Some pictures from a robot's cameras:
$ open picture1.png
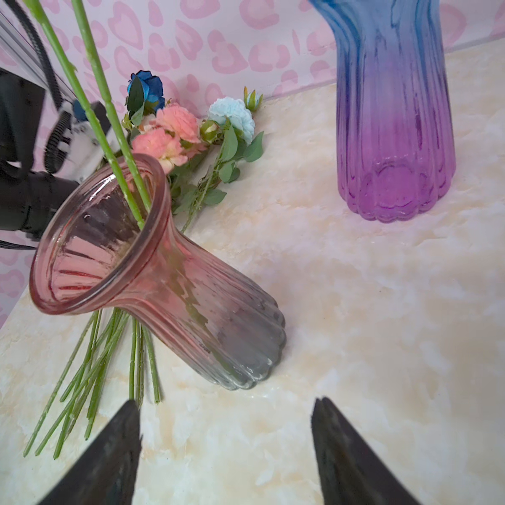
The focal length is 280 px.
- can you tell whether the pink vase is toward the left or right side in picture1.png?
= left
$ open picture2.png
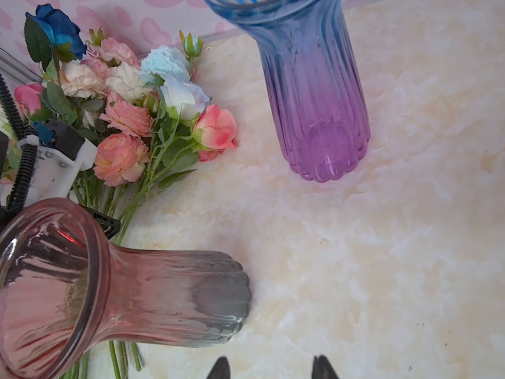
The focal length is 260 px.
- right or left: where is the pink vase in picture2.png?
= left
